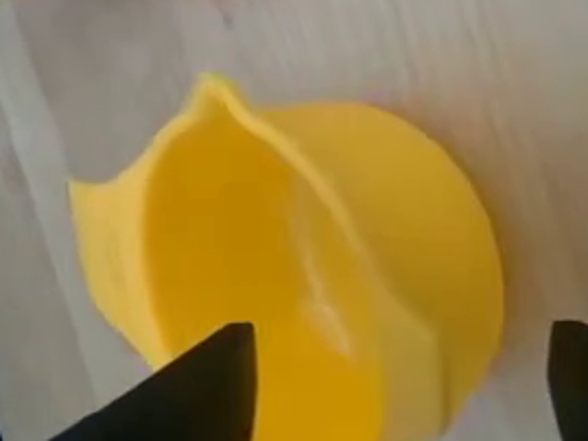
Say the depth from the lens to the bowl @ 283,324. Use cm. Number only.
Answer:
15.7
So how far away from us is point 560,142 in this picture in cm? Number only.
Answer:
11.5
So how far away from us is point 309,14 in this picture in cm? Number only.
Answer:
15.2
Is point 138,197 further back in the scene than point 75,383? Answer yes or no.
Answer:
No.
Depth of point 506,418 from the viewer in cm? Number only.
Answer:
13.7
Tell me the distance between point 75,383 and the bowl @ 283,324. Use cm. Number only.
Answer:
19.3
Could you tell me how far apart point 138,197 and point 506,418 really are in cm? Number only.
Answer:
8.5
